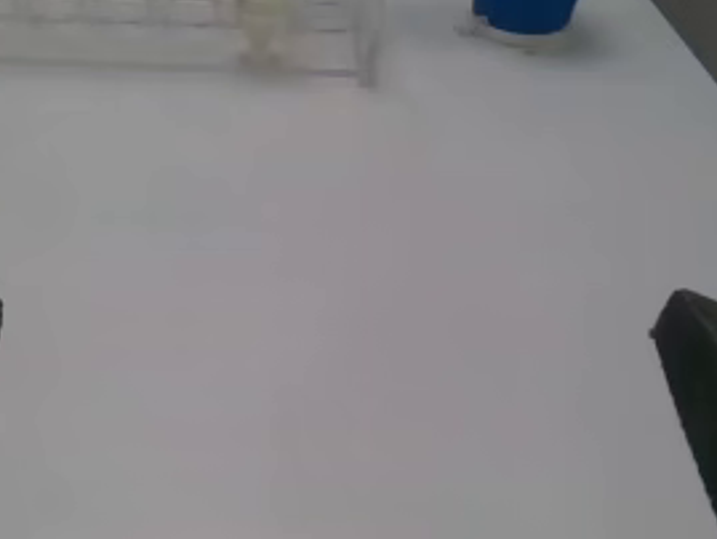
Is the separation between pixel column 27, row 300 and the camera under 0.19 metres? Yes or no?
No.
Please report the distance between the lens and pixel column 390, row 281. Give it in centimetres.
Around 35.8 centimetres.
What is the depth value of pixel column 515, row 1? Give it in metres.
Around 0.526 metres.
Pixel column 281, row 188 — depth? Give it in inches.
Around 15.8 inches.
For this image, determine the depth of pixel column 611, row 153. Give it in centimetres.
Around 45.3 centimetres.
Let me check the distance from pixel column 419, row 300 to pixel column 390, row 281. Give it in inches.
Around 0.6 inches.
